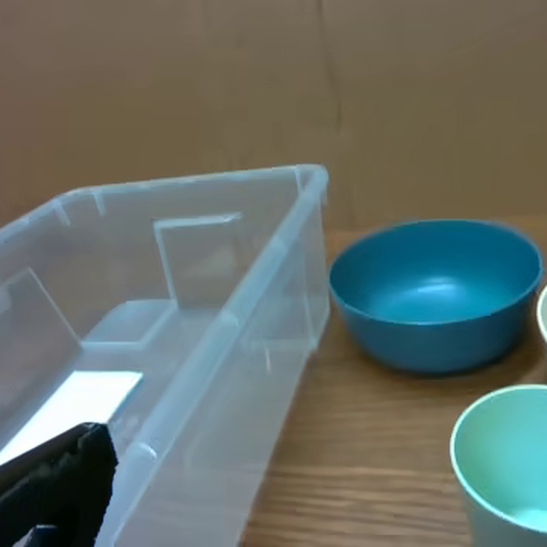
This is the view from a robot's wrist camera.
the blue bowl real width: 16 cm
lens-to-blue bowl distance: 47 cm
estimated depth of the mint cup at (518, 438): 25 cm
